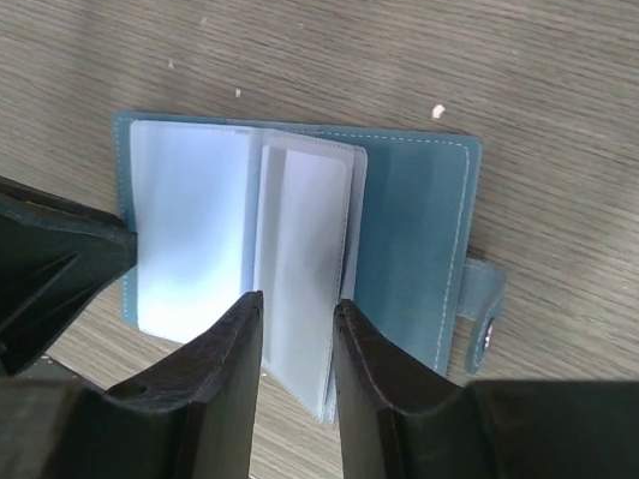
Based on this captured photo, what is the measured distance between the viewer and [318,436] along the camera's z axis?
0.691 feet

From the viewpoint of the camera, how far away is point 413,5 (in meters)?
0.165

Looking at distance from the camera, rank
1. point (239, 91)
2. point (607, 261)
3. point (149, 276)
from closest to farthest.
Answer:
1. point (607, 261)
2. point (239, 91)
3. point (149, 276)

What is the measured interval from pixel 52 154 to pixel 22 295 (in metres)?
0.101

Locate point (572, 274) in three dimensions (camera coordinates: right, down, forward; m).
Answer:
(0.087, 0.012, 0.164)

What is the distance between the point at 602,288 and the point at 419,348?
66 millimetres

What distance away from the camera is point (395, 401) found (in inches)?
2.71

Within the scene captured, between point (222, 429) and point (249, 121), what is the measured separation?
0.465 ft

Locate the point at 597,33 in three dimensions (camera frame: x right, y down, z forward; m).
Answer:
(0.087, -0.064, 0.150)

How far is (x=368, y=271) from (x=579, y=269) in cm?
7.4

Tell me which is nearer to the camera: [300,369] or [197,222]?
[300,369]

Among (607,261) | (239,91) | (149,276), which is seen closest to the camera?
(607,261)

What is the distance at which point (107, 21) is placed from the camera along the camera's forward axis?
0.206 metres

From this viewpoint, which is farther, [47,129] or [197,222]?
[47,129]

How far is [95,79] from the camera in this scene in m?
0.214

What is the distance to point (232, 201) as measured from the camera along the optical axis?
0.628 feet

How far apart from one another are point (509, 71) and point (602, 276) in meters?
0.076

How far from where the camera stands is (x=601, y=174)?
15.6 cm

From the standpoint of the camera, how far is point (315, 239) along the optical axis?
16.5 centimetres

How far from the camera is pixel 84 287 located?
18.7cm

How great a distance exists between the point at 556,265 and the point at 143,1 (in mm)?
195

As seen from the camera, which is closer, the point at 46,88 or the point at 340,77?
the point at 340,77

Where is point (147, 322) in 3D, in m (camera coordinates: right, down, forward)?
(-0.082, 0.039, 0.220)
